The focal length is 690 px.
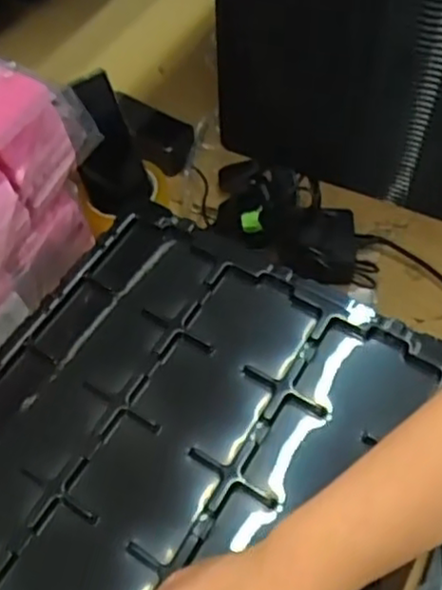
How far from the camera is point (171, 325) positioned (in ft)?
1.985

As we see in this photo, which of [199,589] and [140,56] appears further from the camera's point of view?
[140,56]

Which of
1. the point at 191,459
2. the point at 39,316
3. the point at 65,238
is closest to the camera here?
the point at 191,459

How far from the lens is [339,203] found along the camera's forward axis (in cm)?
81.3

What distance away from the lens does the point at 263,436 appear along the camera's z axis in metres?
0.556

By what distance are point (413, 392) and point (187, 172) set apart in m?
0.398

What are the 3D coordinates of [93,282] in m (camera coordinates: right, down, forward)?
(-0.119, -0.012, 0.636)

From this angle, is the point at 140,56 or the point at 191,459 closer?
the point at 191,459

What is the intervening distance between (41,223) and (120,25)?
0.810 metres

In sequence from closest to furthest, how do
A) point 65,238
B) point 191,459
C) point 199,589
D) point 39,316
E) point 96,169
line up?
point 199,589, point 191,459, point 39,316, point 65,238, point 96,169

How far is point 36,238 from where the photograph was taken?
663 millimetres

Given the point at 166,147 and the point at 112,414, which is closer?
the point at 112,414

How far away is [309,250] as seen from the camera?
0.714 m

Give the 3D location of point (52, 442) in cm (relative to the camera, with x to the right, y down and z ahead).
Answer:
(-13.6, 11.8, 56.2)

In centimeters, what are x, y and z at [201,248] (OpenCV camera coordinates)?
(-1.9, -4.5, 65.6)

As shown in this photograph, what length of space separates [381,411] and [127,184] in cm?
40.4

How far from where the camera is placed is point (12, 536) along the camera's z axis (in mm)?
521

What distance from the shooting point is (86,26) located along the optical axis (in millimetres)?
1326

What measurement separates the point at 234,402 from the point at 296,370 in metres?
0.057

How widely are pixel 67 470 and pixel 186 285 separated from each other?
0.636ft

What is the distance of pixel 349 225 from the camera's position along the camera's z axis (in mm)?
761

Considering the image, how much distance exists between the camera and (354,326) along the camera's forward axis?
1.982ft

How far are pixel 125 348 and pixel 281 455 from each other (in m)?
0.156
